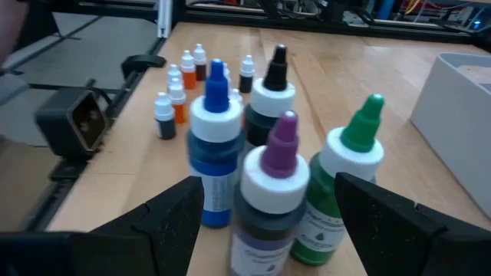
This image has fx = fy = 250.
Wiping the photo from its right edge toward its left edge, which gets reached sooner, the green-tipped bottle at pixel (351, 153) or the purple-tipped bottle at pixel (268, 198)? The green-tipped bottle.
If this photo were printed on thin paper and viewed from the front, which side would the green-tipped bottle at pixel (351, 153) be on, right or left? Right.
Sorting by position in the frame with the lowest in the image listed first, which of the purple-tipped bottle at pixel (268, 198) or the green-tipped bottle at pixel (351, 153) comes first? The purple-tipped bottle.
